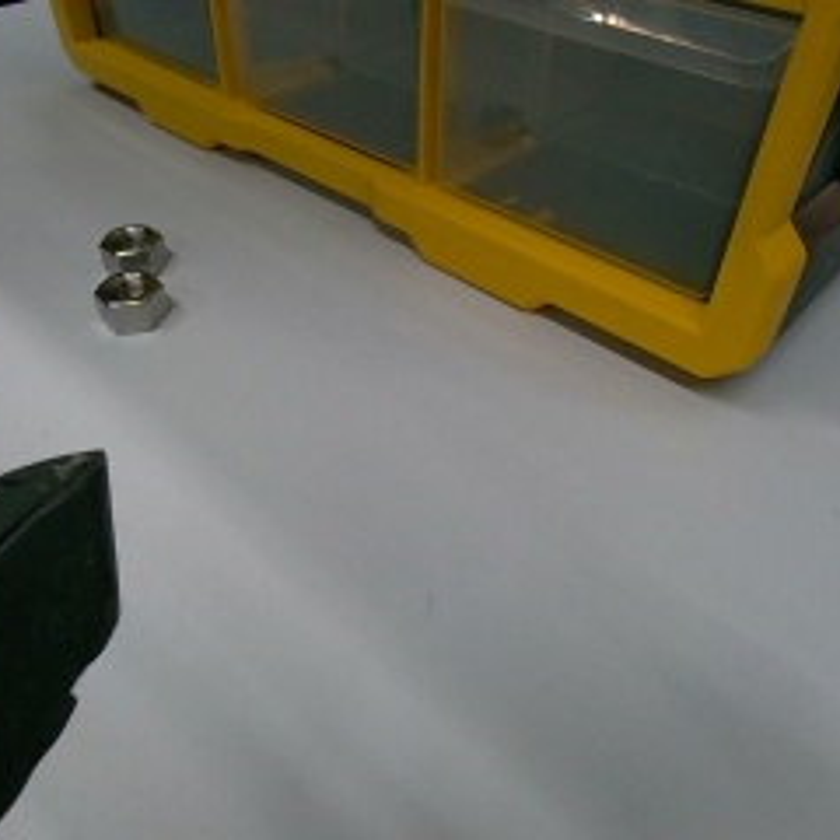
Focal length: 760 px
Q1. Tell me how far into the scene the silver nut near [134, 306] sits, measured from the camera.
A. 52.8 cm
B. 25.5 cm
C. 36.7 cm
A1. B

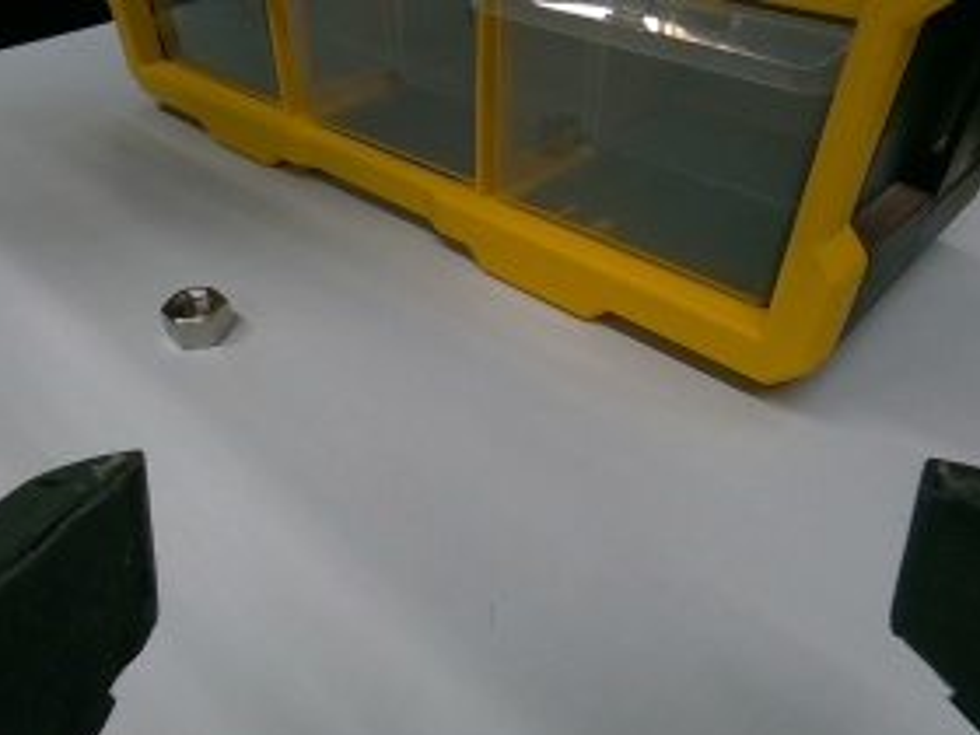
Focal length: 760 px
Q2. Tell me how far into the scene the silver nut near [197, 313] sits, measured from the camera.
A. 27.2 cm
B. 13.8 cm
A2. A

